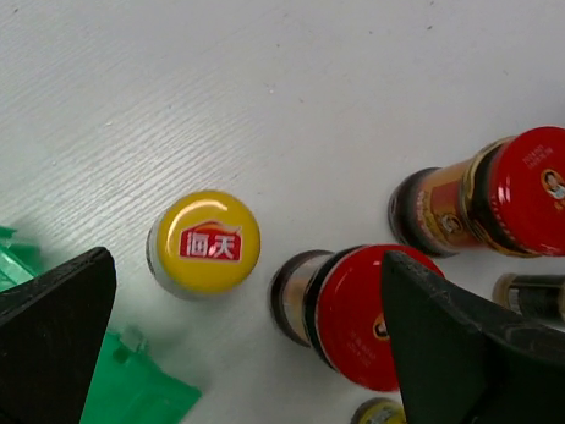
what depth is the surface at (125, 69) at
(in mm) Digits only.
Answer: 335
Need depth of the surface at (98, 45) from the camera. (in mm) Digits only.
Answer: 333
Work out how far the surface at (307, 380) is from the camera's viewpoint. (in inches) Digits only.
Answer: 13.4
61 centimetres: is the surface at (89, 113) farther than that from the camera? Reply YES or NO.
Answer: NO
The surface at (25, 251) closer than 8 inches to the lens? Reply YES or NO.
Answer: NO
